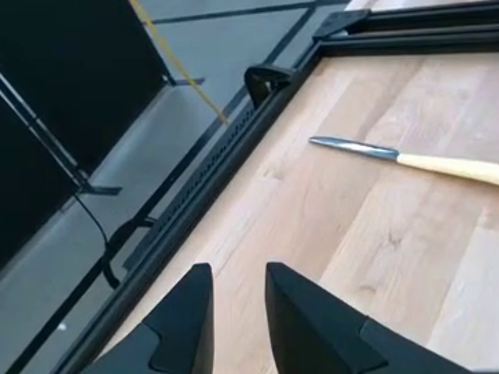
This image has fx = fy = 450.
> Would moving the gripper 5.8 inches in its pointing direction leave it still before the yellow-handled knife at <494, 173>? Write 1 for yes and 0 for no.
1
> What lateral offset do the fingertips have to make up to be aligned with the yellow-handled knife? Roughly is fine. Say it as you would aloud.
nine inches to the right
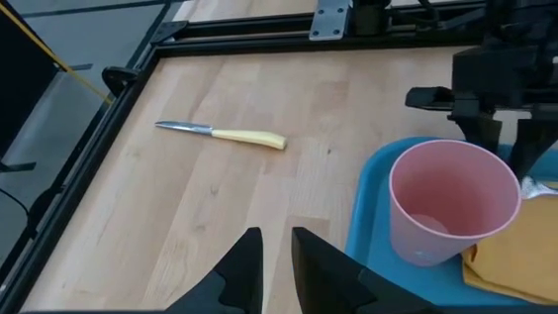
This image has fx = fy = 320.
> Would moving the gripper 17 inches in its pointing direction leave it still before the shiny metal spoon? Write 1 for yes and 0 for no.
0
> What lateral offset do the fingertips have to make up to be aligned with the shiny metal spoon? Roughly is fine. Say it as you would aloud.
ten inches to the right
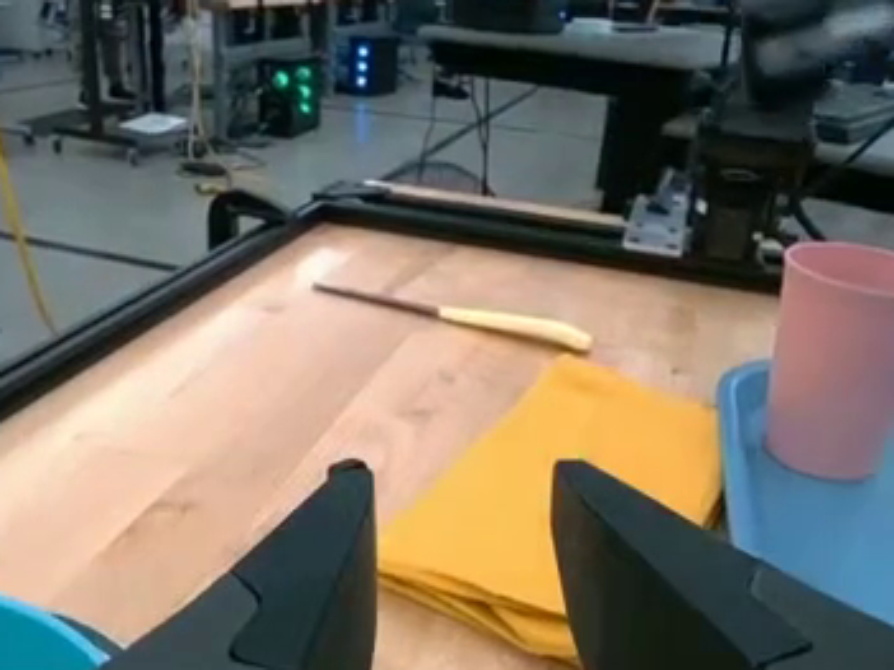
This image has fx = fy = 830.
> Would moving the gripper 5 inches in its pointing direction leave it still before the cup at <869, 299>? Write 1 for yes and 0 for no.
1
> What lateral offset do the fingertips have to make up to be aligned with the cup at <869, 299>? Roughly is fine. Say it as you would aloud.
eight inches to the right
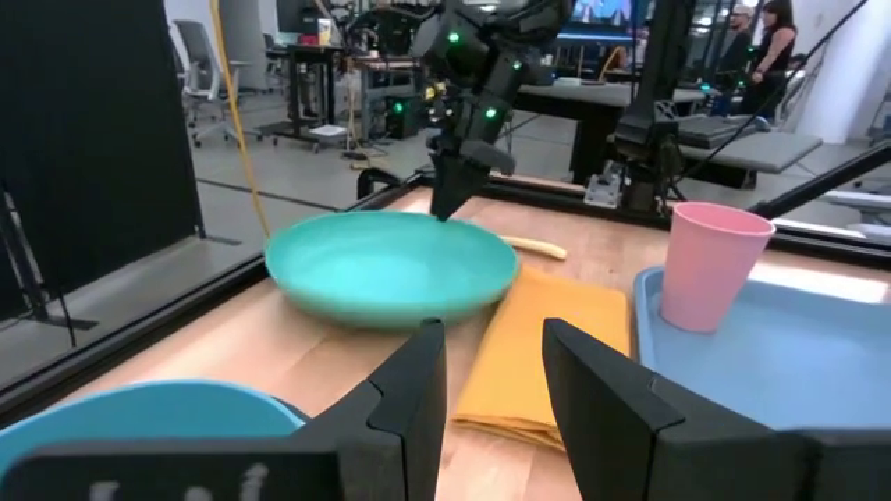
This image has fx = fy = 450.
> Would moving the gripper 6 inches in its pointing direction leave it still before the cup at <719, 237>? Write 1 for yes and 0 for no.
1
> What lateral offset do the fingertips have to make up to be aligned with the cup at <719, 237>? Roughly is fine. Say it as you would aloud.
eight inches to the right
